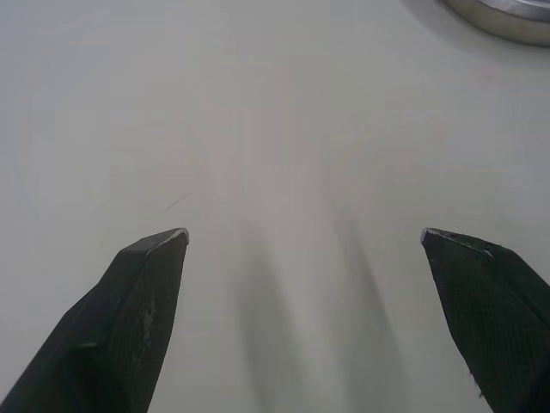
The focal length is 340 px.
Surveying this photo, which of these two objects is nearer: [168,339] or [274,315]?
[168,339]

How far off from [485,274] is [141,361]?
0.073 metres

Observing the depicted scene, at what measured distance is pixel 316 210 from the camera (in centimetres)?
14.7

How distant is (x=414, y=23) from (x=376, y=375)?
0.167 m

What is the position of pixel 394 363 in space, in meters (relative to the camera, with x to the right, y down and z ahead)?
(0.042, 0.056, 0.121)

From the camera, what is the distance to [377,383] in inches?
4.75

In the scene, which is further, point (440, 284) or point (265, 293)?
point (265, 293)

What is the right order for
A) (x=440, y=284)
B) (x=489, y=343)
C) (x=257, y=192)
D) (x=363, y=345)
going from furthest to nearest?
(x=257, y=192) > (x=363, y=345) > (x=440, y=284) > (x=489, y=343)

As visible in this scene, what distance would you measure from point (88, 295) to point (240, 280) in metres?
0.083

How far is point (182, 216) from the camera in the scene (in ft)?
0.509

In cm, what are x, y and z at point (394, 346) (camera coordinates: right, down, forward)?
(4.3, 5.1, 12.3)

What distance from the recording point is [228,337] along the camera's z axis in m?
0.134

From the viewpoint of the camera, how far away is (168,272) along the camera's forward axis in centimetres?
8.4

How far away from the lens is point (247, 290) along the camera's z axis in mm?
140

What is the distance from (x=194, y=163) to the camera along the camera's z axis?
164 millimetres

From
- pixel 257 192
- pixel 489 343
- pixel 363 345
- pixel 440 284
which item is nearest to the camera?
pixel 489 343

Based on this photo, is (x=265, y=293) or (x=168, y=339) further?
(x=265, y=293)

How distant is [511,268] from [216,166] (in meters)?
0.124

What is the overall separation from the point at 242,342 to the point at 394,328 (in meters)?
0.058

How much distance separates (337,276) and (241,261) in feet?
0.132

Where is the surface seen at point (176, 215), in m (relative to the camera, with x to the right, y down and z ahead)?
(-0.047, 0.004, 0.156)

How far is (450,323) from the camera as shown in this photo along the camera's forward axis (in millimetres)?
86

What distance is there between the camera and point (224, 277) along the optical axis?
143mm
